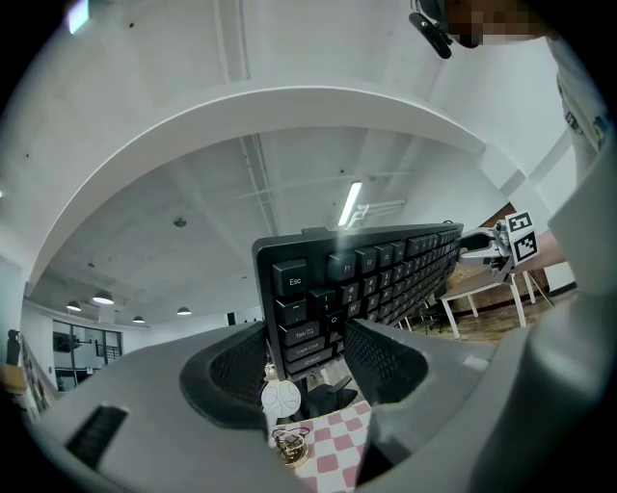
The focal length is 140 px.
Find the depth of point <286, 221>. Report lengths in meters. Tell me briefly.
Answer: The camera is 3.54 m from point <286, 221>.
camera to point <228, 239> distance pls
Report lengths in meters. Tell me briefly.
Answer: Close to 3.37 m.
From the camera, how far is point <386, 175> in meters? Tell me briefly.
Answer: Around 2.91 m.
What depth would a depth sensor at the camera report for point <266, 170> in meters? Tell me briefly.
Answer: The camera is 2.20 m from point <266, 170>.
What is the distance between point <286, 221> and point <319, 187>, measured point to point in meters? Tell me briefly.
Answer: About 1.18 m apart.
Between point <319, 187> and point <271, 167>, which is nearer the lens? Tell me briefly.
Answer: Going with point <271, 167>.
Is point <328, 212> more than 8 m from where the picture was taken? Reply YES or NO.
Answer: NO.
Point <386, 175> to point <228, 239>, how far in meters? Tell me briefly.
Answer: It comes to 4.00 m.
